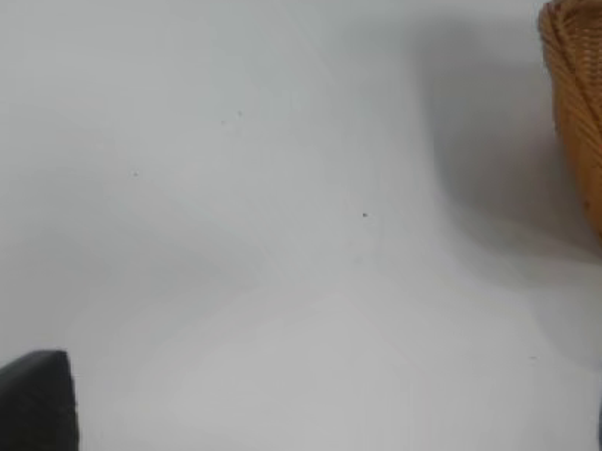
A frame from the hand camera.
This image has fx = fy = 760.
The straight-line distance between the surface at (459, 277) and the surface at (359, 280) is 6.0 cm.
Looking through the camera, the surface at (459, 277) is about 44.9 cm away.
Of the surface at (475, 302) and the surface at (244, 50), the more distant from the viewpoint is the surface at (244, 50).
